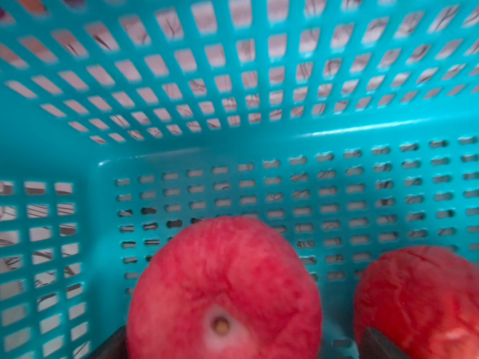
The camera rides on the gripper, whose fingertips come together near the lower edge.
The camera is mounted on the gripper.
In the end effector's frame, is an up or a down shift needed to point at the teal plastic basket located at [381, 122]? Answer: It's up in the gripper's frame.
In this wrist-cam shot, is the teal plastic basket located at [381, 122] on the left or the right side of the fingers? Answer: Right for the teal plastic basket located at [381, 122].
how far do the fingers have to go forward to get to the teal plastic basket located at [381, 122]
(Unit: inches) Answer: 2.8 inches or so.
